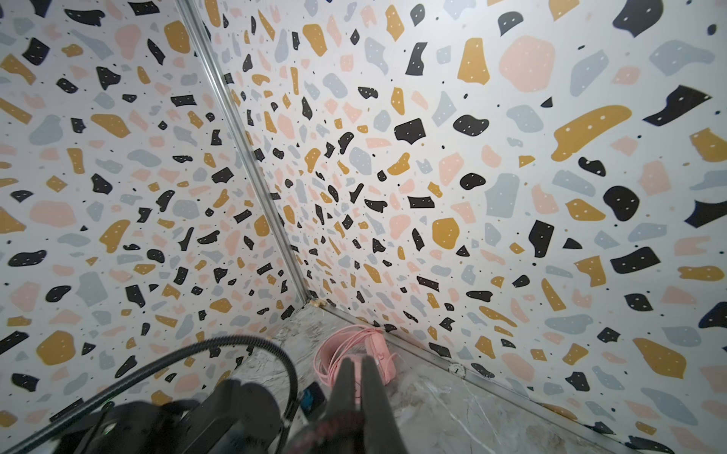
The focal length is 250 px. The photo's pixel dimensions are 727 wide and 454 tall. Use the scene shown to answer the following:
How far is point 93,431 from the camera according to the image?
21.6 cm

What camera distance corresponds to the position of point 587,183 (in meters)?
0.32

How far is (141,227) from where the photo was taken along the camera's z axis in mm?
623

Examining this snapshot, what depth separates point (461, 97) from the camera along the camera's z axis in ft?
1.21

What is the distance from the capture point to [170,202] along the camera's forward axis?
66.2 centimetres

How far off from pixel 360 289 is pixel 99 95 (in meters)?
0.74

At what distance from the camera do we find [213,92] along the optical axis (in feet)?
2.29

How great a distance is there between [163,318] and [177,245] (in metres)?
0.18

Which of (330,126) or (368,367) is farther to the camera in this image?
(330,126)

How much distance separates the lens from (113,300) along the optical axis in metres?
0.60

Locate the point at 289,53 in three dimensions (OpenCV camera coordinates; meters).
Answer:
(-0.141, -0.331, 0.525)

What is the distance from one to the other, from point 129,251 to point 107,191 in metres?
0.14

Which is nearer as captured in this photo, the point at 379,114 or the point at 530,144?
the point at 530,144

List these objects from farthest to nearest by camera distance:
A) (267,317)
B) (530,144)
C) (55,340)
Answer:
1. (267,317)
2. (55,340)
3. (530,144)

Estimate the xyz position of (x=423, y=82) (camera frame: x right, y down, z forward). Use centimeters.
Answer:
(10.0, -20.6, 39.3)

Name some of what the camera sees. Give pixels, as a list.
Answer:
- pink headphones (354, 354)

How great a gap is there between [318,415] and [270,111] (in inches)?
24.02

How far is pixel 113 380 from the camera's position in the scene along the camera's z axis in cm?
60.7
